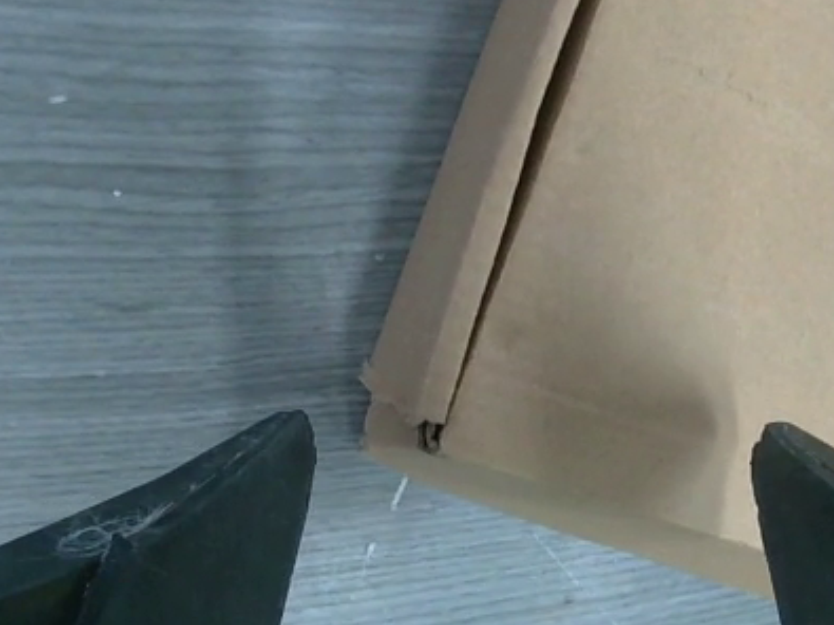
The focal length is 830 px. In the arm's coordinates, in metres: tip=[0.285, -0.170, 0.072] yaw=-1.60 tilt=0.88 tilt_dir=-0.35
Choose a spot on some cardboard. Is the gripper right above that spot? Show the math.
Cardboard: at (828, 148)
Where the gripper would land: (524, 427)
Gap right in the picture ≈ 0.057 m
Gap up in the picture ≈ 0.052 m
Picture right, in the arm's axes = (cos(yaw), sin(yaw)) = (cos(-1.60), sin(-1.60)) = (-0.029, -1.000)
Picture up, in the arm's axes = (-sin(yaw), cos(yaw)) = (1.000, -0.029)
Move = gap right * picture right + gap up * picture up = 0.057 * (-0.029, -1.000) + 0.052 * (1.000, -0.029) = (0.050, -0.059) m
Target = tip + move = (0.285, -0.170) + (0.050, -0.059) = (0.335, -0.229) m
Distance to move = sqrt(0.050^2 + (-0.059)^2) = 0.077 m
Lined up (within 0.02 m)? 0.077 >= 0.02, so no
